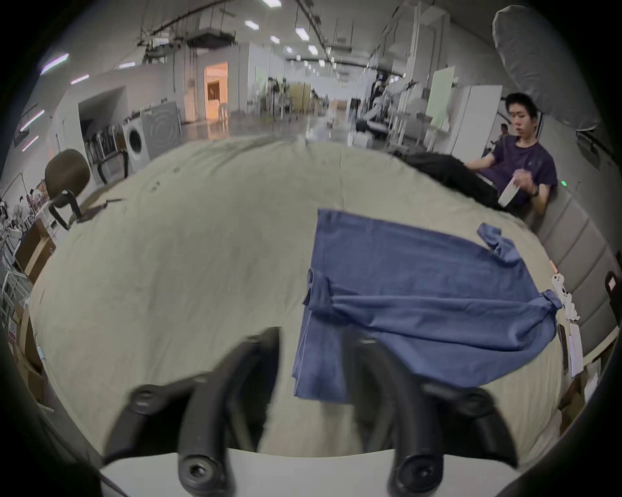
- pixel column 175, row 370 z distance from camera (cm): 12.0
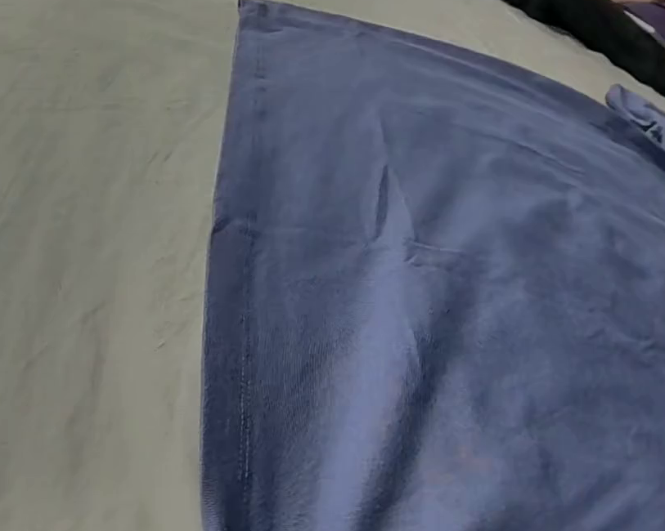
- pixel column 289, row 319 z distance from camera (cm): 19.0
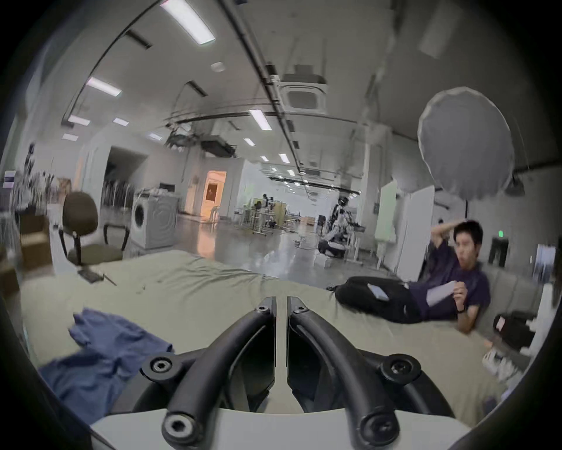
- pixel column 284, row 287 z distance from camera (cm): 87.3
